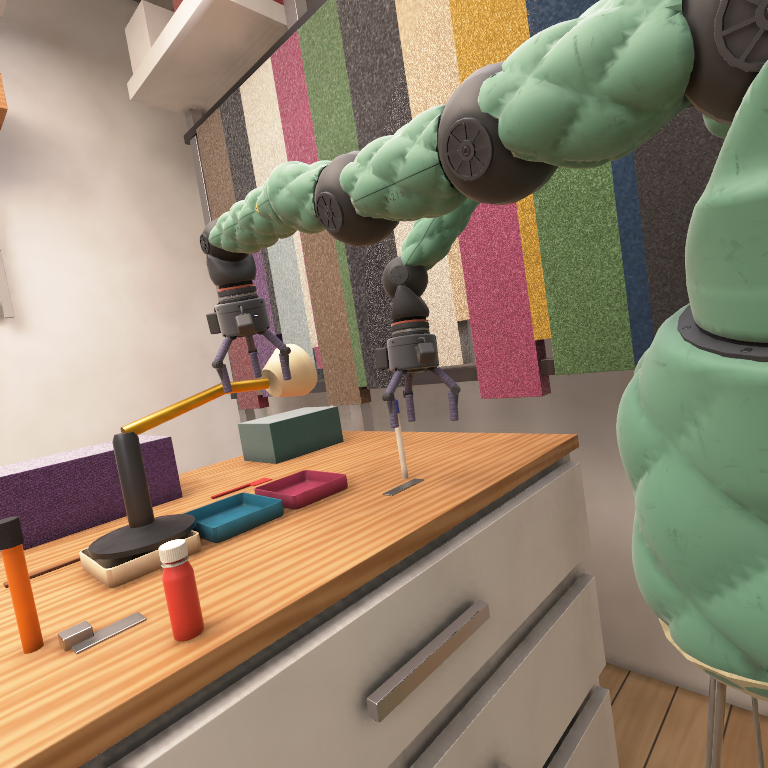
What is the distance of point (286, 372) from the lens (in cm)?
82.3

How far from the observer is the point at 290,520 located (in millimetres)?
800

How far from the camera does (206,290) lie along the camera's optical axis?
2.493m

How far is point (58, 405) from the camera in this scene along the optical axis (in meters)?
2.002

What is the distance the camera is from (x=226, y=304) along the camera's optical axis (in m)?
0.780

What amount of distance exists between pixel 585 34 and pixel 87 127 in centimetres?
253.0

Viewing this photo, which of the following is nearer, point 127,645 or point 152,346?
point 127,645

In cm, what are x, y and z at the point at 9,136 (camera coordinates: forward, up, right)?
(193.7, 100.0, -151.3)

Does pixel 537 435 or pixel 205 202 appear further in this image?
pixel 205 202

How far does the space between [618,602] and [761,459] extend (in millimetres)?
1442

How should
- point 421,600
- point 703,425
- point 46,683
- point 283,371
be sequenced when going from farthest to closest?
point 283,371
point 421,600
point 46,683
point 703,425

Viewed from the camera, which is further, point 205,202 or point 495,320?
point 205,202

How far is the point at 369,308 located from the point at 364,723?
1176 mm

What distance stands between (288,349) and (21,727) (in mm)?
560

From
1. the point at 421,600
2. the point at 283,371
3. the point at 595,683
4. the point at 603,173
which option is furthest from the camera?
the point at 595,683

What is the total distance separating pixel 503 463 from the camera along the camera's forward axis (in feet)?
3.085

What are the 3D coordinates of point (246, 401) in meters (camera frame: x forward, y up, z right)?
(2.181, -0.080, -0.626)

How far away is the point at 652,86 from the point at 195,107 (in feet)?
7.800

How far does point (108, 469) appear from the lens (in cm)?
96.8

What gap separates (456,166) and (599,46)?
12.3cm

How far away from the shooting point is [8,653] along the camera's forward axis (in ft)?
1.681

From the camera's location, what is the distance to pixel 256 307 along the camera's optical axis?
2.606 feet

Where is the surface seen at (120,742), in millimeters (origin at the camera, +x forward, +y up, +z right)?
(417, -312, -229)
